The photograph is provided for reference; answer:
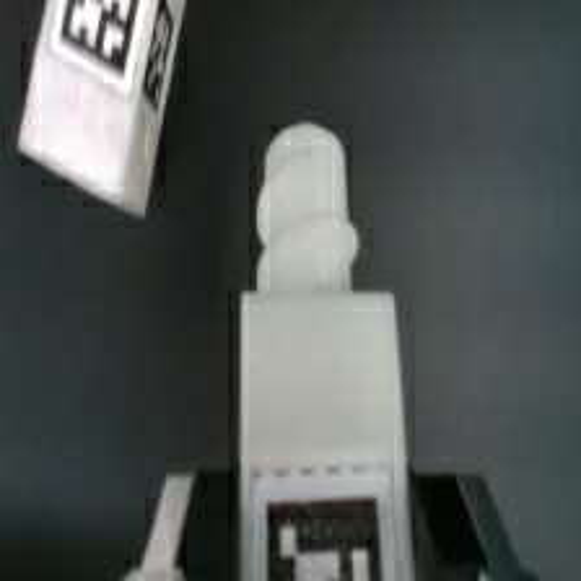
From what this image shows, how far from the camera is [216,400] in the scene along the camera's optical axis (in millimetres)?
157

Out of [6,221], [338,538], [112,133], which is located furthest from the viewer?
[6,221]

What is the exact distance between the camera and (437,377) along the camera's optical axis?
165mm

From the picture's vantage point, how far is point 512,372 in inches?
6.64

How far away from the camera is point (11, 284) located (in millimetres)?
148

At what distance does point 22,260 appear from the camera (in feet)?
0.487

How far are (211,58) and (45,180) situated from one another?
0.065m

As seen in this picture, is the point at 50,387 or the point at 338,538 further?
the point at 50,387

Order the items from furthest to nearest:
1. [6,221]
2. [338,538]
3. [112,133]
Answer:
1. [6,221]
2. [112,133]
3. [338,538]

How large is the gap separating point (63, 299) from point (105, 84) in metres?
0.054

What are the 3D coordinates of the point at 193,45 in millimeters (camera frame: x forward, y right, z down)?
(154, -38, -51)

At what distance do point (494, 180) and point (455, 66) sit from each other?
3.0 centimetres

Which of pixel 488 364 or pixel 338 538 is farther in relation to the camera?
pixel 488 364

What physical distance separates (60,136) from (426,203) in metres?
0.129

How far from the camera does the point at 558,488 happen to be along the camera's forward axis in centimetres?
17.1

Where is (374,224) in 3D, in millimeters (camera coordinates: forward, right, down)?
(162, 32, -14)

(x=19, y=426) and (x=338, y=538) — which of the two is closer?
(x=338, y=538)

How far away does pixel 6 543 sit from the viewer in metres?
0.149

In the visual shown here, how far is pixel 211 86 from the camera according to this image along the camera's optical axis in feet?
0.509

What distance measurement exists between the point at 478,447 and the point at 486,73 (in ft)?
0.280

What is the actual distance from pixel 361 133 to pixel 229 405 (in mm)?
79

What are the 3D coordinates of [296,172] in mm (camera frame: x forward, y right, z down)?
(90, 1, -14)

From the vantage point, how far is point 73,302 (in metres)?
0.151
